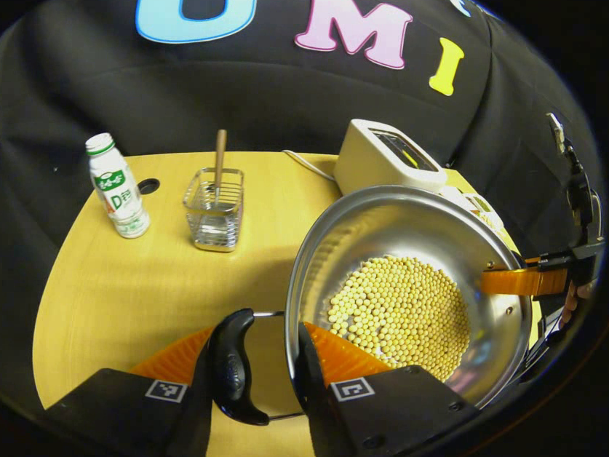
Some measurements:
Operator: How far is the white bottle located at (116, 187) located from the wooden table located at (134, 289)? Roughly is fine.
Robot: 7 inches
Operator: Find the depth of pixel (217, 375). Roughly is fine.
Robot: 3 inches
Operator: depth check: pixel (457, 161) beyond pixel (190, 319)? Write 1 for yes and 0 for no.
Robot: 1
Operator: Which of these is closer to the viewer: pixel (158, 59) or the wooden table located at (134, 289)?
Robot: the wooden table located at (134, 289)
